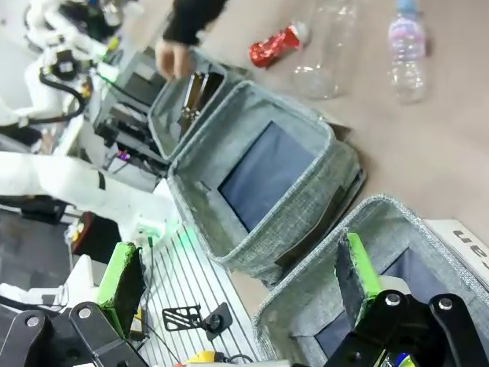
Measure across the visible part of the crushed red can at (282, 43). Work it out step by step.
Real size ≈ 12.9 cm
Edges: (251, 60), (307, 31)
Apparent size = √((307 − 251)² + (60 − 31)²) = 63 px
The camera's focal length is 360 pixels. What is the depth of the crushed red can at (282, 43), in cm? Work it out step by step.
Distance from the camera = focal length × real size / apparent size = 360 × 12.9 / 63 = 73.7 cm
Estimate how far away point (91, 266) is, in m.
1.25
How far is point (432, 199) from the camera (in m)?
0.37
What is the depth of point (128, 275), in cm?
13.1
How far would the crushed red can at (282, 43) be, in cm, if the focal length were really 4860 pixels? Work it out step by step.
Distance from the camera = focal length × real size / apparent size = 4860 × 12.9 / 63 = 995.1 cm
